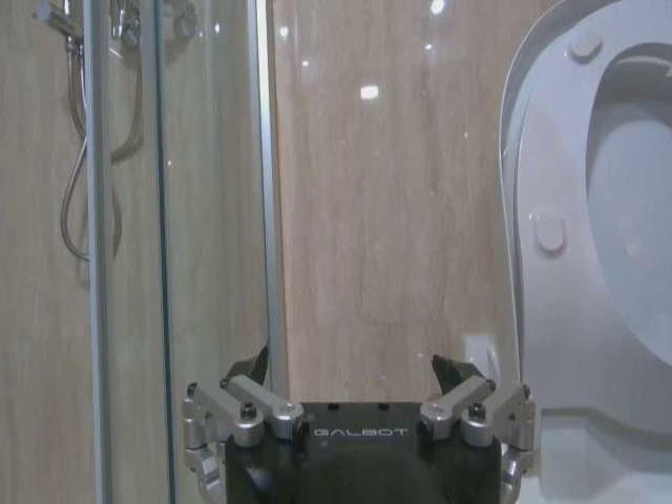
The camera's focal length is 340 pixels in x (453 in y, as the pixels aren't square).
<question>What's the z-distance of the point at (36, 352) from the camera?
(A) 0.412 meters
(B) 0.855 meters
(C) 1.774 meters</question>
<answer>(B) 0.855 meters</answer>
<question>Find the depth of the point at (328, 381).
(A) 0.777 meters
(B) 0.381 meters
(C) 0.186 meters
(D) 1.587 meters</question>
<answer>(A) 0.777 meters</answer>
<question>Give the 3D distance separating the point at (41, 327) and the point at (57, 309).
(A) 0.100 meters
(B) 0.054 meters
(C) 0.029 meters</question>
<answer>(B) 0.054 meters</answer>
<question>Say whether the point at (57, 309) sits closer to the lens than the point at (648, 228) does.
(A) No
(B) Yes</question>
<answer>(A) No</answer>
